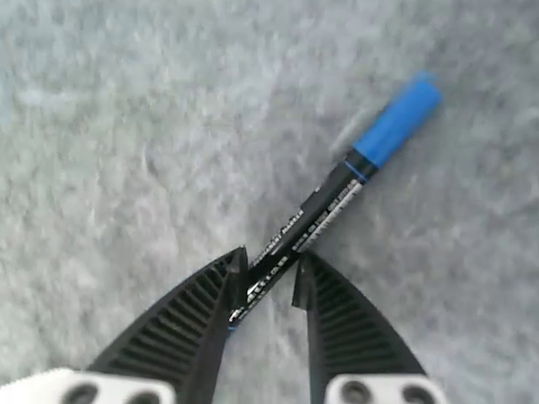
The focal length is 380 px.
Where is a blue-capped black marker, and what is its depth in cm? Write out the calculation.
Location: (408, 109)
Edges: (249, 284), (433, 83)
Apparent size = sqrt((433 - 249)^2 + (284 - 83)^2) = 273 px
Physical size ≈ 8.3 cm
Depth = focal length * physical size / apparent size = 380 * 8.3 / 273 = 11.6 cm
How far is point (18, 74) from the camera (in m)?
0.16
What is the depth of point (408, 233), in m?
0.11
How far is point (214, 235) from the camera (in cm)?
13.3
